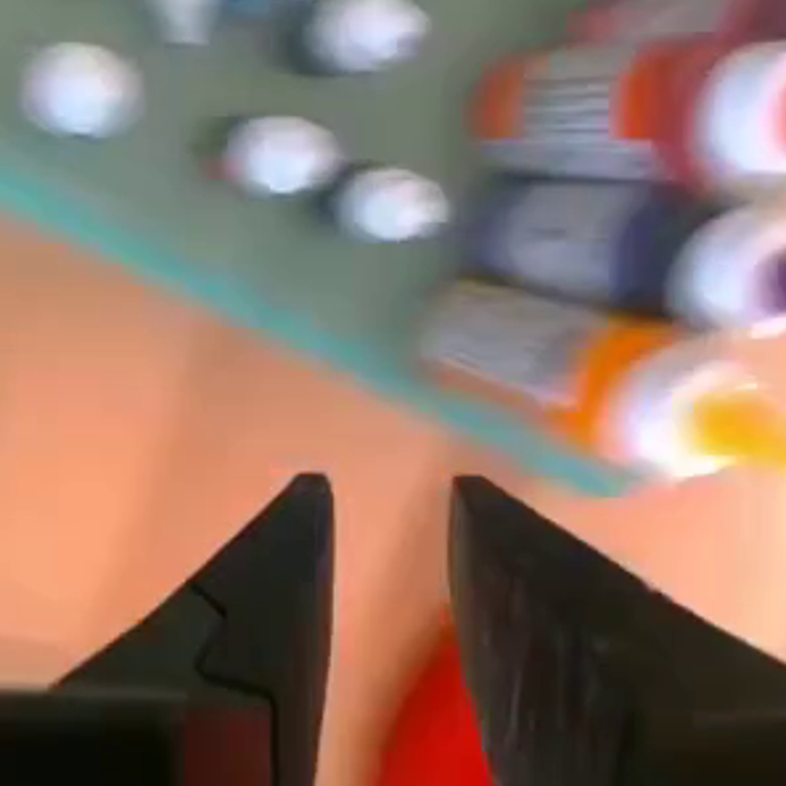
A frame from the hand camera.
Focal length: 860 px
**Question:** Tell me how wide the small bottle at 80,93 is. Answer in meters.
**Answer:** 0.027 m, roughly.

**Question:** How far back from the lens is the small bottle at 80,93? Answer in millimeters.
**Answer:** 198 mm from the camera.

